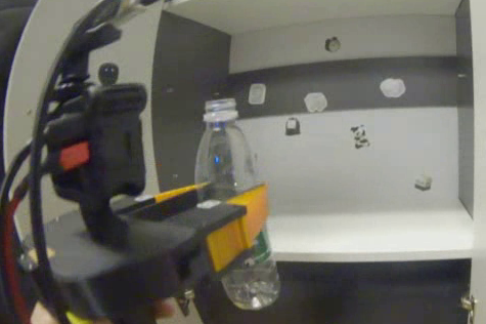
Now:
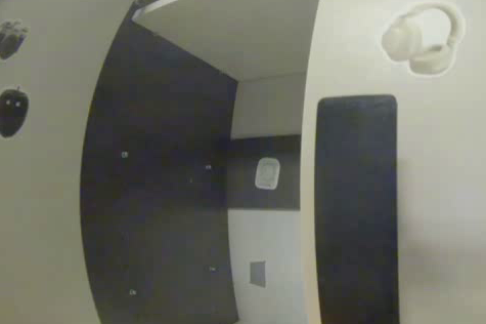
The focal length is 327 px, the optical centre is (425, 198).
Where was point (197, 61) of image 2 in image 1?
[205, 25]
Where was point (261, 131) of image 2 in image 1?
[250, 67]
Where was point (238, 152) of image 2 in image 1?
[236, 82]
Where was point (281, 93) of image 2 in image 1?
[264, 40]
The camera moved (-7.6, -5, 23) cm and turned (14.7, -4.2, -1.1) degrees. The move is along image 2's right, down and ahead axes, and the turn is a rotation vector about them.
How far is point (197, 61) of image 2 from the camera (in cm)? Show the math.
Same point in image 1: (205, 25)
Lens distortion: too large to triangulate
Depth by eye ≈ 33.2 cm
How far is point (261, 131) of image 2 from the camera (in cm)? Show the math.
Same point in image 1: (250, 67)
Lens distortion: too large to triangulate
Depth by eye ≈ 45.6 cm
